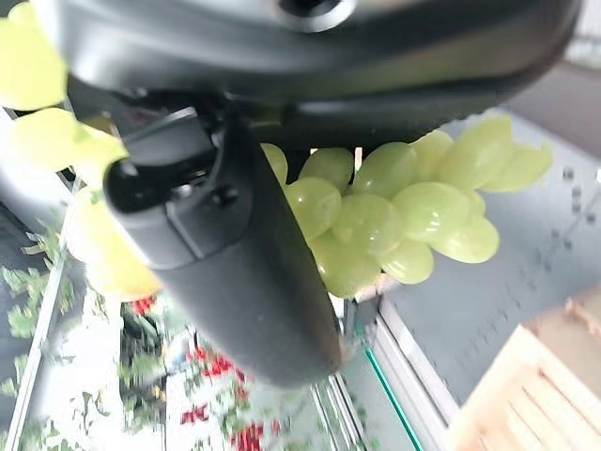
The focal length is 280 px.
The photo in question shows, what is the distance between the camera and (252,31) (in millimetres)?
44

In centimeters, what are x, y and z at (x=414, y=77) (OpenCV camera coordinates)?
(2.1, -2.9, 5.3)

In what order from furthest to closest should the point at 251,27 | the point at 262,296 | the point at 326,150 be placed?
the point at 326,150
the point at 262,296
the point at 251,27

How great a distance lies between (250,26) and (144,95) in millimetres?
24

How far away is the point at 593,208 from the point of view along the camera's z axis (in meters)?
0.30

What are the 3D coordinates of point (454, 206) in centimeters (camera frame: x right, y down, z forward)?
(5.3, -1.0, 9.7)

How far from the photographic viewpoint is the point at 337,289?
4.11 inches

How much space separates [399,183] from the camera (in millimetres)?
102

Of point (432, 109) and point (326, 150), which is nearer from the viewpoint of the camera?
point (432, 109)

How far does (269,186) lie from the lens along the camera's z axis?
0.06m

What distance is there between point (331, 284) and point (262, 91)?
69 mm

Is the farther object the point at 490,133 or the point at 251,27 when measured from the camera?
the point at 490,133

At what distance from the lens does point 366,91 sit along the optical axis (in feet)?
0.18

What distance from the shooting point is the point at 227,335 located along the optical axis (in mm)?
73

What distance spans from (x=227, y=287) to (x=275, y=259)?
1.2 centimetres

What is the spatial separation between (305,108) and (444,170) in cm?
7.3

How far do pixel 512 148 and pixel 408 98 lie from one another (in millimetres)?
71

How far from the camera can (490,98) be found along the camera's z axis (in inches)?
2.50

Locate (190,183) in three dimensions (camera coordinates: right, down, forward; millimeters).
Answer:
(-22, -10, 58)

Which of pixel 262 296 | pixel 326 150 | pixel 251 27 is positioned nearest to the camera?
pixel 251 27

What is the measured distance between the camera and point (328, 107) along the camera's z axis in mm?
60

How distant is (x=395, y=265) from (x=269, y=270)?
67mm

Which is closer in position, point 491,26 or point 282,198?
point 491,26
